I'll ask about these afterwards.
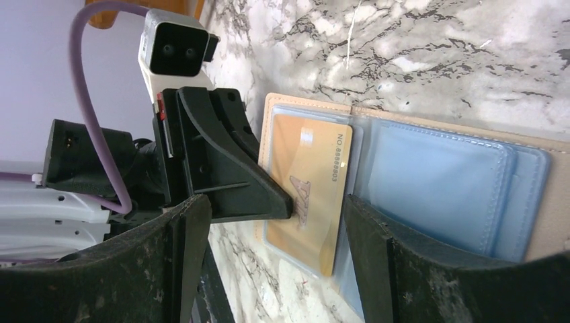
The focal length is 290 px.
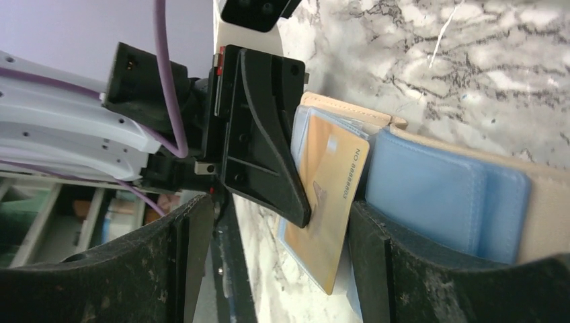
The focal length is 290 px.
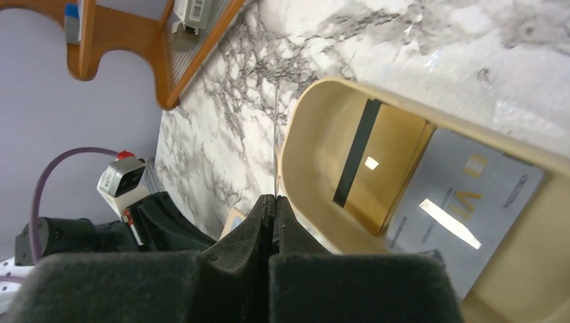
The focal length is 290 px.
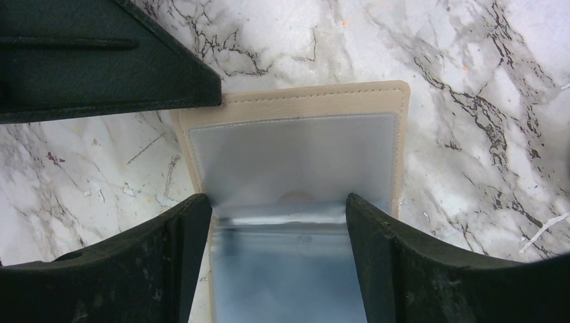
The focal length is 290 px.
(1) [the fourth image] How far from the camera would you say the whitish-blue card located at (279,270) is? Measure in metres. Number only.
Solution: 0.159
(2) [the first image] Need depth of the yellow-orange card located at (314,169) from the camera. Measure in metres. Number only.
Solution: 0.160
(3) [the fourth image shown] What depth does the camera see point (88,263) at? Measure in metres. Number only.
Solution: 0.063
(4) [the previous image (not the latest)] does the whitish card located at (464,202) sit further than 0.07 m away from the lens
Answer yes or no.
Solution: Yes
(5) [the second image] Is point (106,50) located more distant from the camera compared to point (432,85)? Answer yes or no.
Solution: Yes
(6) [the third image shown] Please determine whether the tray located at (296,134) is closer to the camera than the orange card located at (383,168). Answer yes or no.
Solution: No
